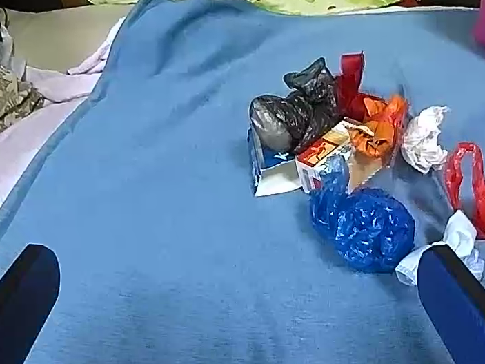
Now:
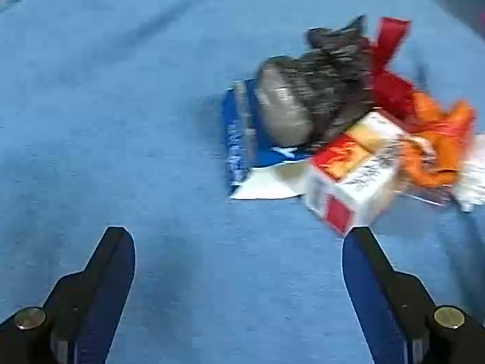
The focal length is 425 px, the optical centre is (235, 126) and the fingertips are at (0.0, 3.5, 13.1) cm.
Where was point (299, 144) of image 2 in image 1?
[287, 149]
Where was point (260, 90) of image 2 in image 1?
[253, 118]
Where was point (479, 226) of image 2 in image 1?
[437, 183]
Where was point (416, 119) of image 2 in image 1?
[367, 116]
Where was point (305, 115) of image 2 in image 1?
[282, 127]
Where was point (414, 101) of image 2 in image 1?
[365, 104]
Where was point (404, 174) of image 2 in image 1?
[359, 153]
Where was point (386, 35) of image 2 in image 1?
[347, 66]
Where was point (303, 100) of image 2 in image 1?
[279, 118]
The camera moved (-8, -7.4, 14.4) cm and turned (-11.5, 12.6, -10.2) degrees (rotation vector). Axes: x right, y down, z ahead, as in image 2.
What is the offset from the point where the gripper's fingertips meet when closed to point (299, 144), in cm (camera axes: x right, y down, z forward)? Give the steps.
In image 1: (287, 149)
Lens distortion: small
With the camera's turn undone = (287, 149) rotated by (11.5, -12.6, 10.2) degrees = (196, 64)
Shift in x = 196 - 299 = -103 px
Pixels from centre = 196 - 235 = -39 px
Depth = (focal length * move right - pixels from centre * move ahead) / shift = (425 * (-8) - (-39) * 14.4) / (-103) = (-3400 - (-561.6)) / (-103) = -2838.4 / (-103) = 27.6 cm
Right of the camera = (x - centre x) * depth / focal length = (299 - 235) * 27.6 / 425 = 4.2 cm
Down from the camera = (y - centre y) * depth / focal length = (144 - 126) * 27.6 / 425 = 1.2 cm
From the fingertips = (right, down, depth) - fingertips = (4.2, 1.2, 27.6) - (0.0, 3.5, 13.1) = (4.2, -2.3, 14.5) cm
Between the fingers? no
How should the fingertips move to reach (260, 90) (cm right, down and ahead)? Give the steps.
In image 1: (253, 118)
Lens distortion: small
With the camera's turn undone = (253, 118) rotated by (11.5, -12.6, 10.2) degrees = (167, 25)
Shift in x = 167 - 260 = -93 px
Pixels from centre = 167 - 235 = -68 px
Depth = (focal length * move right - pixels from centre * move ahead) / shift = (425 * (-8) - (-68) * 14.4) / (-93) = (-3400 - (-979.2)) / (-93) = -2420.8 / (-93) = 26.0 cm
Right of the camera = (x - centre x) * depth / focal length = (260 - 235) * 26.0 / 425 = 1.5 cm
Down from the camera = (y - centre y) * depth / focal length = (90 - 126) * 26.0 / 425 = -2.2 cm
From the fingertips = (right, down, depth) - fingertips = (1.5, -2.2, 26.0) - (0.0, 3.5, 13.1) = (1.5, -5.7, 12.9) cm
Between the fingers? no
